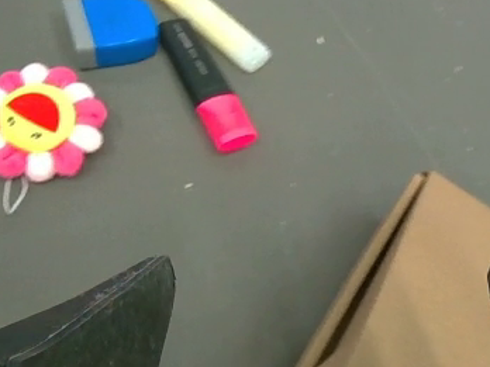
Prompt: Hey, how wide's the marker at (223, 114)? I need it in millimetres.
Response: I'd put it at 24 mm.

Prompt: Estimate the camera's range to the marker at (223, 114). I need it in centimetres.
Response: Approximately 33.5 cm.

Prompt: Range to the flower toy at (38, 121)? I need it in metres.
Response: Maybe 0.297 m.

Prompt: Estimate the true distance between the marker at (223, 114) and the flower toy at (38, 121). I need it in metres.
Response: My estimate is 0.101 m.

